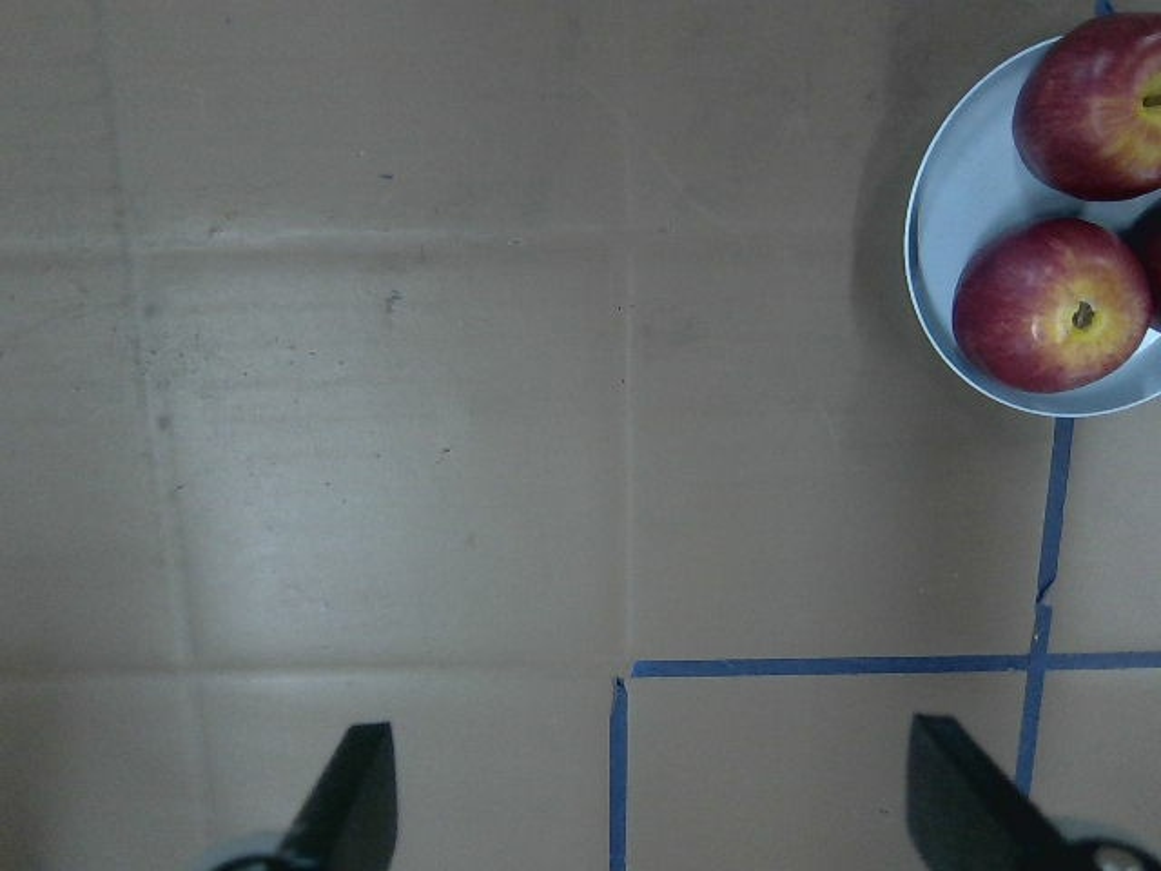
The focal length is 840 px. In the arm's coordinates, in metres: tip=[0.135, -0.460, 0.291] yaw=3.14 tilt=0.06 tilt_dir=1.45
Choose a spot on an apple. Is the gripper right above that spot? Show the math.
Apple: pixel (1054, 300)
Where the gripper would land: (612, 462)
Error right in the picture ≈ 0.189 m
Error up in the picture ≈ 0.082 m
Picture right, in the arm's axes = (cos(yaw), sin(yaw)) = (cos(3.14), sin(3.14)) = (-1.000, 0.002)
Picture up, in the arm's axes = (-sin(yaw), cos(yaw)) = (-0.002, -1.000)
Move = error right × picture right + error up × picture up = 0.189 × (-1.000, 0.002) + 0.082 × (-0.002, -1.000) = (-0.189, -0.082) m
Target = tip + move = (0.135, -0.460) + (-0.189, -0.082) = (-0.054, -0.542) m
Distance to move = √((-0.189)² + (-0.082)²) = 0.206 m
Lined up (within 0.02 m)? 0.206 ≥ 0.02, so no
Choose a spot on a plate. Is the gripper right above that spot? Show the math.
Plate: pixel (973, 191)
Where the gripper would land: (612, 462)
Error right in the picture ≈ 0.180 m
Error up in the picture ≈ 0.135 m
Picture right, in the arm's axes = (cos(yaw), sin(yaw)) = (cos(3.14), sin(3.14)) = (-1.000, 0.002)
Picture up, in the arm's axes = (-sin(yaw), cos(yaw)) = (-0.002, -1.000)
Move = error right × picture right + error up × picture up = 0.180 × (-1.000, 0.002) + 0.135 × (-0.002, -1.000) = (-0.180, -0.135) m
Target = tip + move = (0.135, -0.460) + (-0.180, -0.135) = (-0.045, -0.595) m
Distance to move = √((-0.180)² + (-0.135)²) = 0.225 m
Lined up (within 0.02 m)? 0.225 ≥ 0.02, so no
